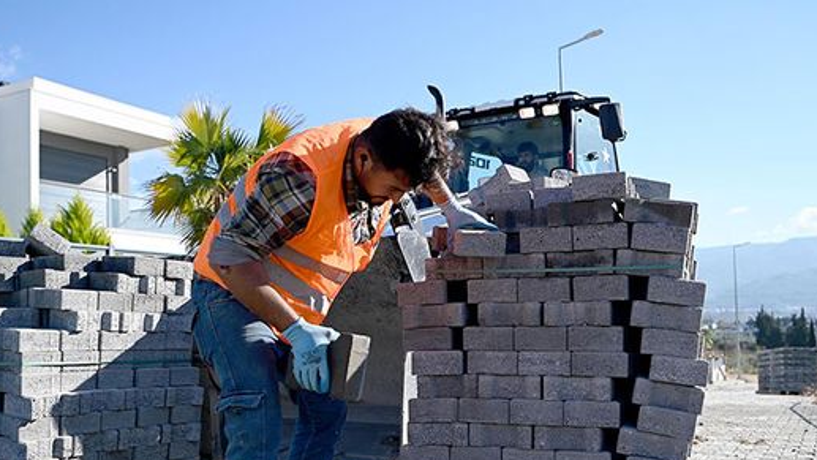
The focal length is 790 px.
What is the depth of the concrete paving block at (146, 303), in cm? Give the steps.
Edges: (132, 303), (164, 304)
Actual size ≈ 21.5 cm
Size in the image = √((164 − 132)² + (304 − 303)²) = 32 px
Distance = focal length × actual size / size in the image = 790 × 21.5 / 32 = 530.8 cm
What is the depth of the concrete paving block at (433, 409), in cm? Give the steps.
Edges: (409, 410), (458, 410)
Actual size ≈ 25.6 cm
Size in the image = 458 − 409 = 49 px
Distance = focal length × actual size / size in the image = 790 × 25.6 / 49 = 412.7 cm
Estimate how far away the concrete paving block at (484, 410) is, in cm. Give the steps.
Edges: (458, 410), (509, 411)
Actual size ≈ 26.1 cm
Size in the image = √((509 − 458)² + (411 − 410)²) = 51 px
Distance = focal length × actual size / size in the image = 790 × 26.1 / 51 = 404.3 cm
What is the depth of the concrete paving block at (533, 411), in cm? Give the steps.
Edges: (510, 412), (562, 413)
Actual size ≈ 26.4 cm
Size in the image = √((562 − 510)² + (413 − 412)²) = 52 px
Distance = focal length × actual size / size in the image = 790 × 26.4 / 52 = 401.1 cm
